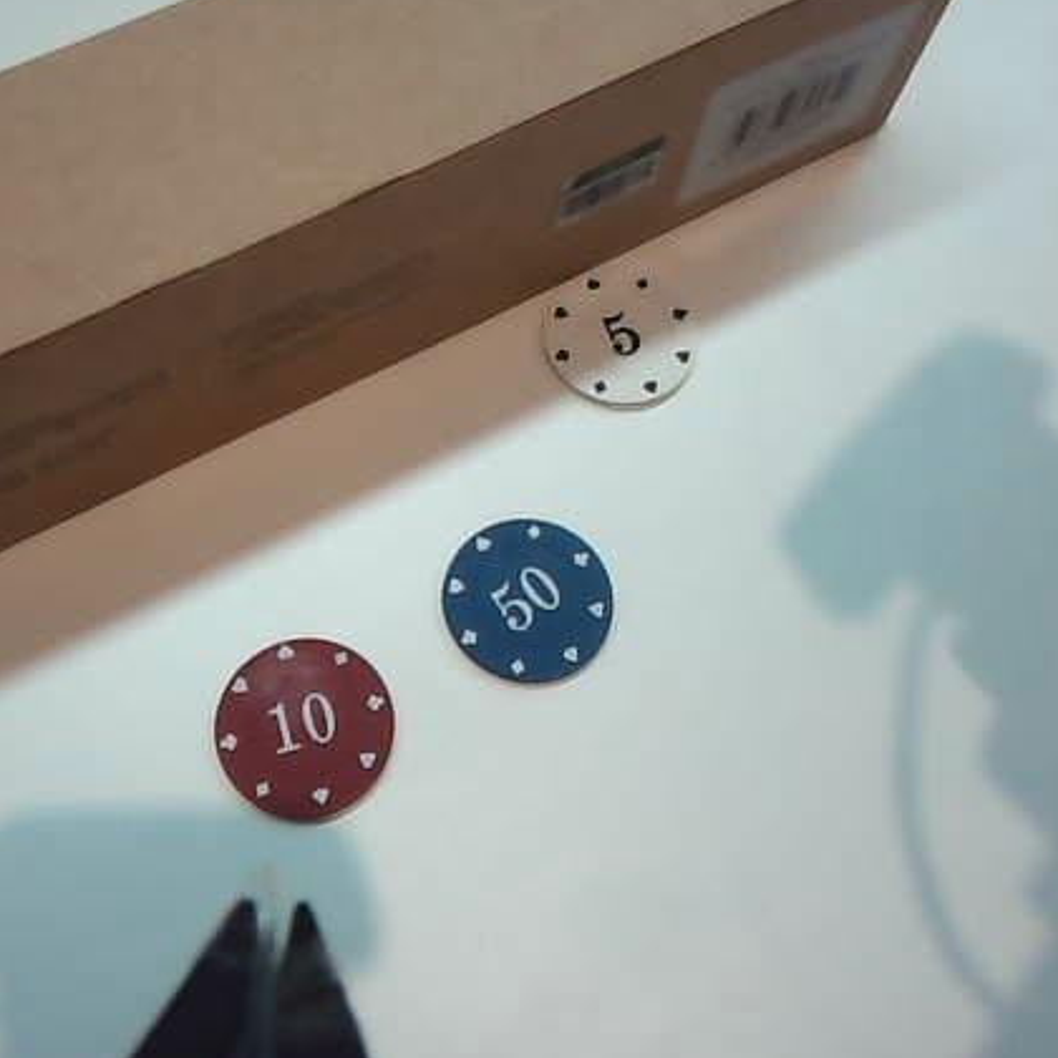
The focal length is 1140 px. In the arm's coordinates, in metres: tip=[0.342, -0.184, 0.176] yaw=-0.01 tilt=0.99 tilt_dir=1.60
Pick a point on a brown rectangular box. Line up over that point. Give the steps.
Brown rectangular box: at (235, 187)
Where the gripper would land: (365, 1036)
Error right in the image ≈ -0.025 m
Error up in the image ≈ 0.147 m
Image right, in the arm's axes = (cos(yaw), sin(yaw)) = (cos(-0.01), sin(-0.01)) = (1.000, -0.010)
Image up, in the arm's axes = (-sin(yaw), cos(yaw)) = (0.010, 1.000)
Move = error right * image right + error up * image up = -0.025 * (1.000, -0.010) + 0.147 * (0.010, 1.000) = (-0.024, 0.147) m
New position = tip + move = (0.342, -0.184) + (-0.024, 0.147) = (0.318, -0.037) m
Length of the move = sqrt((-0.024)^2 + 0.147^2) = 0.149 m
Lined up before the move (within 0.02 m)? 0.149 >= 0.02, so no
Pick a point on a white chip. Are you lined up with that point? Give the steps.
White chip: at (623, 338)
Where the gripper would land: (365, 1036)
Error right in the image ≈ 0.060 m
Error up in the image ≈ 0.159 m
Image right, in the arm's axes = (cos(yaw), sin(yaw)) = (cos(-0.01), sin(-0.01)) = (1.000, -0.010)
Image up, in the arm's axes = (-sin(yaw), cos(yaw)) = (0.010, 1.000)
Move = error right * image right + error up * image up = 0.060 * (1.000, -0.010) + 0.159 * (0.010, 1.000) = (0.062, 0.158) m
New position = tip + move = (0.342, -0.184) + (0.062, 0.158) = (0.404, -0.026) m
Length of the move = sqrt(0.062^2 + 0.158^2) = 0.170 m
Lined up (within 0.02 m)? 0.170 >= 0.02, so no
